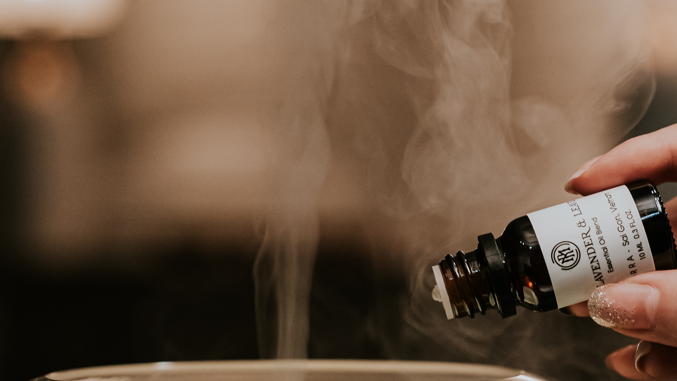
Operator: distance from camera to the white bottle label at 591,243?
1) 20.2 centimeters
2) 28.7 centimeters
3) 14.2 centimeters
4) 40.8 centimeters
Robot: 1
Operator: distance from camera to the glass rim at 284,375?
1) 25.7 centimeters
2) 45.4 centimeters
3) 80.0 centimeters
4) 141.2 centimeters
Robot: 1
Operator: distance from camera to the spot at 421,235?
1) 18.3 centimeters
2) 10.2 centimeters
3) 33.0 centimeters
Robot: 3
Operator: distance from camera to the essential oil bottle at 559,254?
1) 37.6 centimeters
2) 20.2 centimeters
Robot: 2
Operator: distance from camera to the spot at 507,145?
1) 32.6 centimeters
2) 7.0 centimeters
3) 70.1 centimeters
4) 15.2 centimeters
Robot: 1
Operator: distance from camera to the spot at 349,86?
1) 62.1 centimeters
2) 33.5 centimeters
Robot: 2
